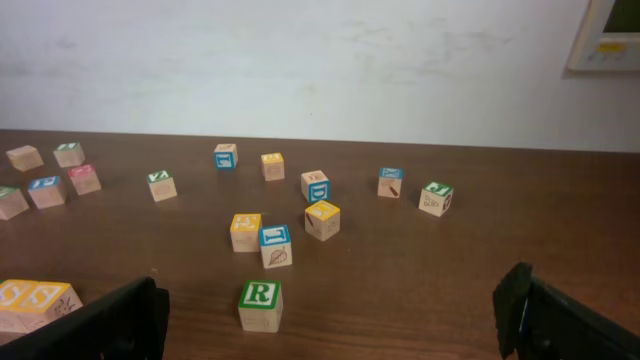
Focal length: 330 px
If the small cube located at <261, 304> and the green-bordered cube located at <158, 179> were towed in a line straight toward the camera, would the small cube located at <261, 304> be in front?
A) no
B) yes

B)

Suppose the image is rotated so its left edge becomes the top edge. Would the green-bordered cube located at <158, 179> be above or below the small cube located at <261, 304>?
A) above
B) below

A)

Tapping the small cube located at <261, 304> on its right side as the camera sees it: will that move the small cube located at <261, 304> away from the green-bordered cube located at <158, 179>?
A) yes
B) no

B)

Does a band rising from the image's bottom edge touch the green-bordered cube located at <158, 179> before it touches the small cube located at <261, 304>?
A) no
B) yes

A)

